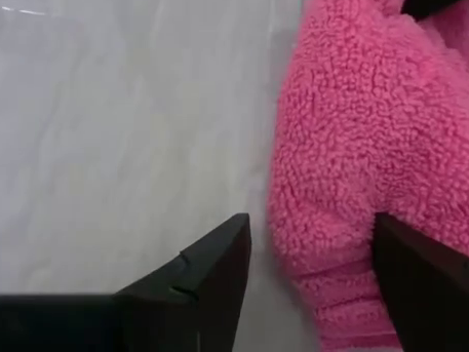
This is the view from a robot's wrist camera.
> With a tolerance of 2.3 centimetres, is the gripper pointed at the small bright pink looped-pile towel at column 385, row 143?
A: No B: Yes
A
